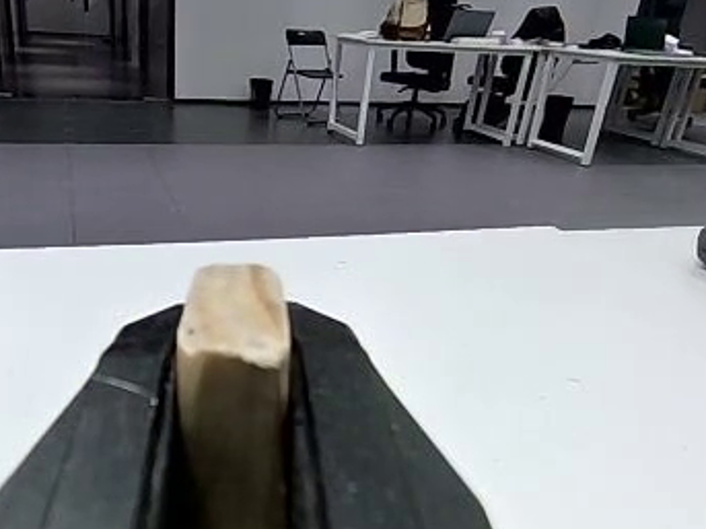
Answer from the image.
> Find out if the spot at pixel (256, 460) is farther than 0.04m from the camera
yes
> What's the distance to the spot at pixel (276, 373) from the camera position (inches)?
2.6in
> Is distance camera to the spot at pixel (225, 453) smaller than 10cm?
yes
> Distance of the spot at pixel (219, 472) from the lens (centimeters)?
6.8cm
